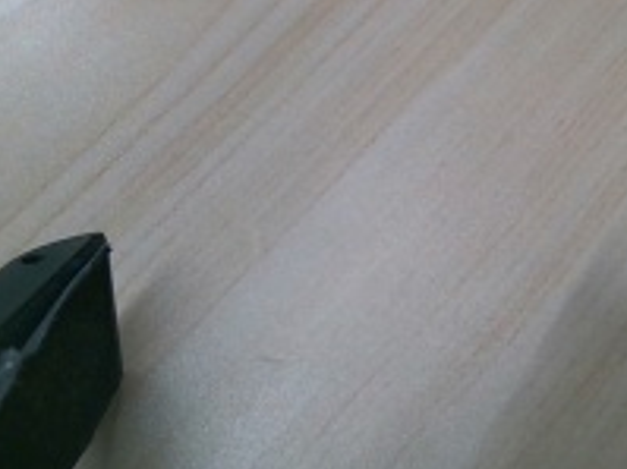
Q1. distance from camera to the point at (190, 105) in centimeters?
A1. 13.2 centimetres

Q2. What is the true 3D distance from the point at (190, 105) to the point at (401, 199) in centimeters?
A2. 4.5 centimetres

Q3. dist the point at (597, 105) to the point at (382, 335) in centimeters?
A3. 6.3 centimetres

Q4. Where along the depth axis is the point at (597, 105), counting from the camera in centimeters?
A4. 13.0 centimetres

